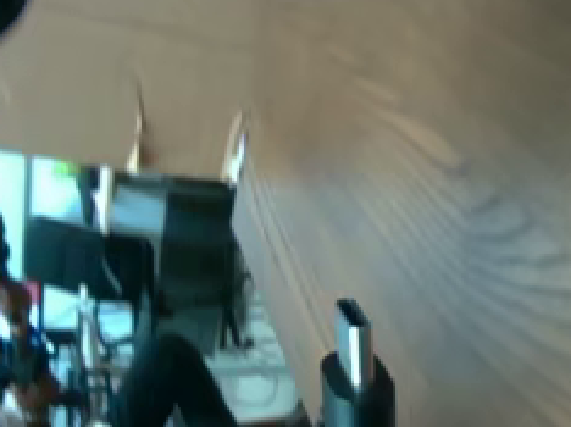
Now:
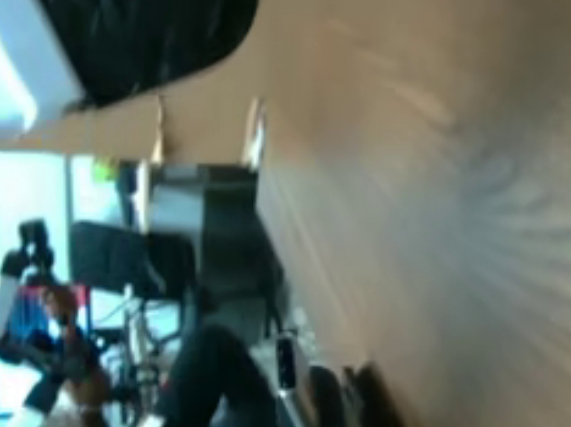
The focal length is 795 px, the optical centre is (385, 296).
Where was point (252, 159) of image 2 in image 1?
[231, 176]
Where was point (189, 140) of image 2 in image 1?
[165, 151]
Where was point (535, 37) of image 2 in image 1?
[560, 89]
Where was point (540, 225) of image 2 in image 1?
[553, 284]
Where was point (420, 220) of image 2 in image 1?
[416, 262]
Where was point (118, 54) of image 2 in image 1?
moved
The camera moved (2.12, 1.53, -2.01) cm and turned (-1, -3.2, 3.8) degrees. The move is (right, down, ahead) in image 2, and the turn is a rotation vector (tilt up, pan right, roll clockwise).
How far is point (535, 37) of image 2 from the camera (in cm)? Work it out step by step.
Match in image 1: (560, 89)
Lens distortion: small
Without the rotation = (560, 89) rotated by (1, 3.2, -3.8) degrees = (593, 58)
Shift in x = 593 - 535 = 58 px
Pixels from centre = 593 - 385 = 208 px
Depth = (focal length · move right - pixels from centre · move ahead) / shift = (795 · 2.12 - 208 · (-2.01)) / 58 = (1685.4 - (-418.08)) / 58 = 2103.48 / 58 = 36.3 cm
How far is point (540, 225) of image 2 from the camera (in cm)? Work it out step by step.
Match in image 1: (553, 284)
Lens distortion: small
Without the rotation = (553, 284) rotated by (1, 3.2, -3.8) degrees = (598, 257)
Shift in x = 598 - 540 = 58 px
Pixels from centre = 598 - 385 = 213 px
Depth = (focal length · move right - pixels from centre · move ahead) / shift = (795 · 2.12 - 213 · (-2.01)) / 58 = (1685.4 - (-428.13)) / 58 = 2113.53 / 58 = 36.4 cm
